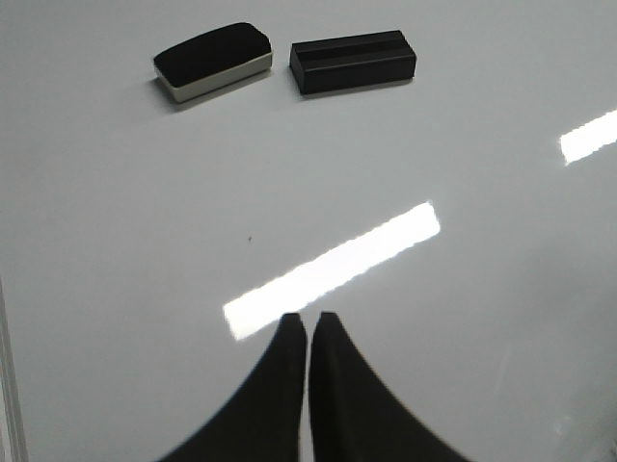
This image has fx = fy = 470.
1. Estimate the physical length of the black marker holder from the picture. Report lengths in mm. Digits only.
127
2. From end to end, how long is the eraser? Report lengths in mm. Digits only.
117
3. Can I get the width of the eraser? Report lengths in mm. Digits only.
59
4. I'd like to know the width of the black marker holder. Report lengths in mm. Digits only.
54
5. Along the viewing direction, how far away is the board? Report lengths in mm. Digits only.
478
